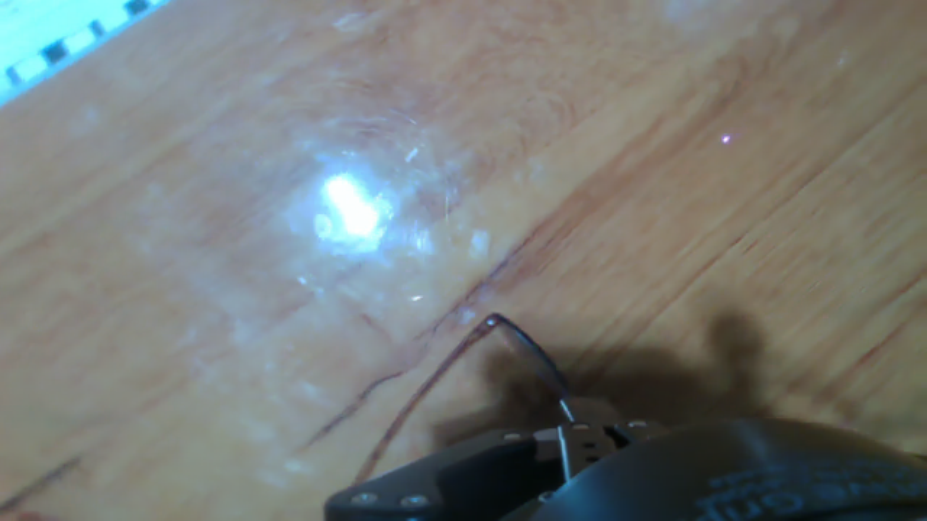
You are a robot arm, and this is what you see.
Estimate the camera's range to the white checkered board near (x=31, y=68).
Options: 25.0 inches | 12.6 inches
12.6 inches
